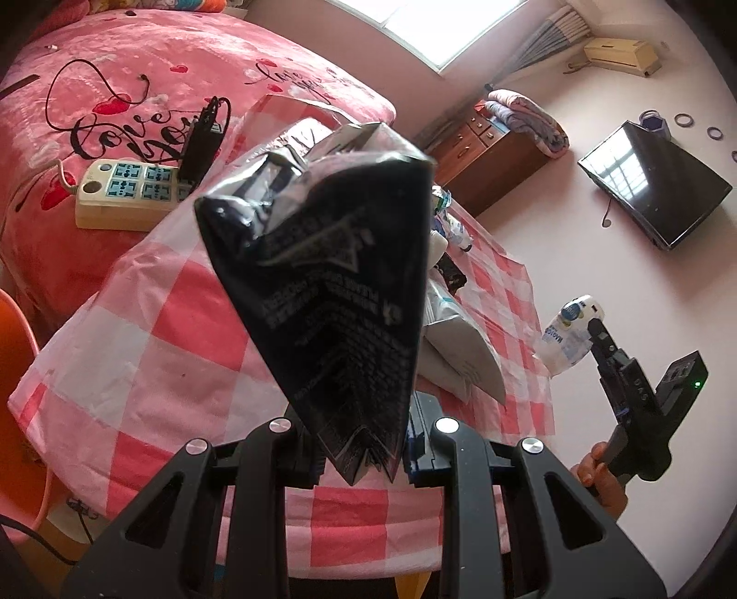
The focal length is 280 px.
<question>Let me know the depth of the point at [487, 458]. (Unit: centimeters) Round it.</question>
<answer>6 cm.</answer>
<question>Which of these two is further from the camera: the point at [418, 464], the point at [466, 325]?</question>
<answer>The point at [466, 325].</answer>
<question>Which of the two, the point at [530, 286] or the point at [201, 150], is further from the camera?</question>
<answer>The point at [530, 286].</answer>
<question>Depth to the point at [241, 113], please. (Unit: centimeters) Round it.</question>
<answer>43 cm.</answer>
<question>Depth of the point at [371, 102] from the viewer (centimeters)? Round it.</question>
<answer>104 cm.</answer>
